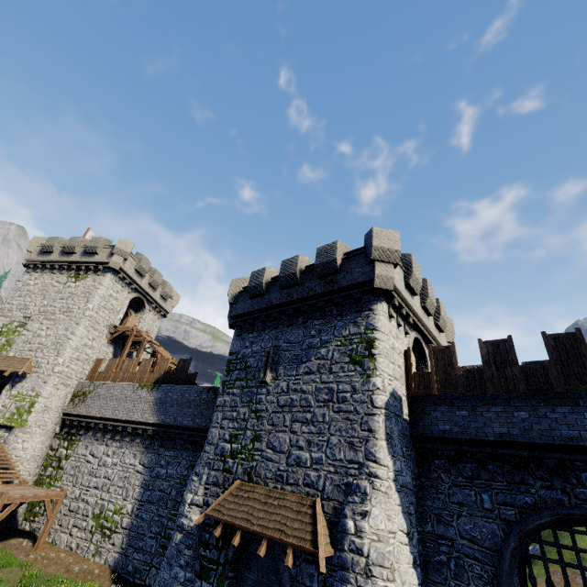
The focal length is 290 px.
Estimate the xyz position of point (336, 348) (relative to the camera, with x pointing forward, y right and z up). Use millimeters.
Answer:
(13258, 1927, -2507)

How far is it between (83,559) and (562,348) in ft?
86.3

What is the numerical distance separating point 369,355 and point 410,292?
5.08m

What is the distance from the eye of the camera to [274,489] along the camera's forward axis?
462 inches

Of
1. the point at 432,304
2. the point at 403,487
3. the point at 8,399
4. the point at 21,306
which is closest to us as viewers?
the point at 403,487

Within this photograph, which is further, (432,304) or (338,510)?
(432,304)

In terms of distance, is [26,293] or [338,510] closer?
[338,510]

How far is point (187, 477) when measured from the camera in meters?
17.3

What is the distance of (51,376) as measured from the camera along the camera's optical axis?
22.8 metres

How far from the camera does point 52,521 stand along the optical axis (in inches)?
696

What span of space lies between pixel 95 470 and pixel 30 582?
20.1 feet

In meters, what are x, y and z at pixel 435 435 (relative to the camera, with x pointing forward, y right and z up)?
(11.71, 5.65, -5.65)

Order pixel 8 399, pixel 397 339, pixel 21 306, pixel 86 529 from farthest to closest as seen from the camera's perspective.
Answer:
1. pixel 21 306
2. pixel 8 399
3. pixel 86 529
4. pixel 397 339

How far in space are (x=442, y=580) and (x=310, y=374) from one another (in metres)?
8.20

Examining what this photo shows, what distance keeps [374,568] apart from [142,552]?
14556 mm

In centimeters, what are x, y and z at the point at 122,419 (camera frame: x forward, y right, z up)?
(2080, -1212, -894)

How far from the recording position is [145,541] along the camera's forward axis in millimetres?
16359

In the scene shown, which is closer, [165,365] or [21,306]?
[165,365]

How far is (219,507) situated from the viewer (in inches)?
479

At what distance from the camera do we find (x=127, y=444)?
20219 millimetres

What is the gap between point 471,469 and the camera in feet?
35.9

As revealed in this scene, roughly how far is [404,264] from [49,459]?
28.9 metres

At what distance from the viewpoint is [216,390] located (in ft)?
62.7
